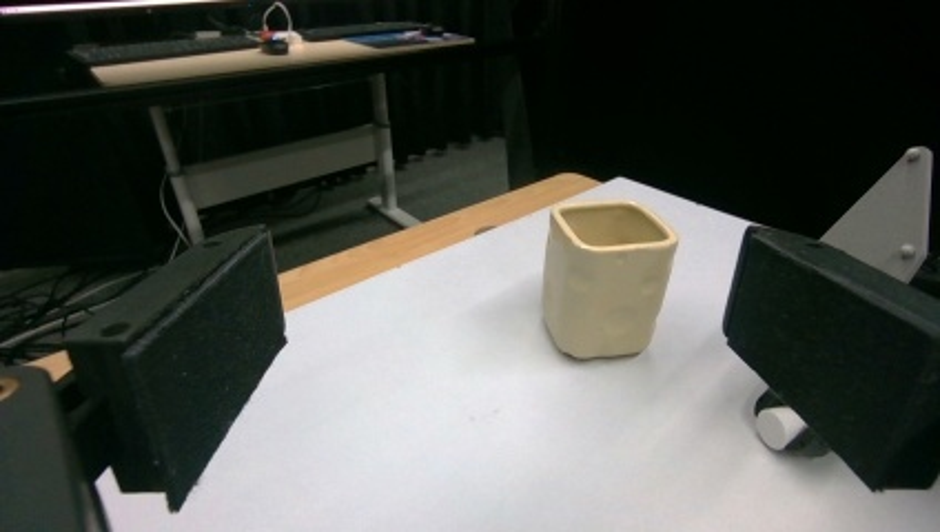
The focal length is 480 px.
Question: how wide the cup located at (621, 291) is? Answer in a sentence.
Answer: The cup located at (621, 291) has a width of 0.096 meters.

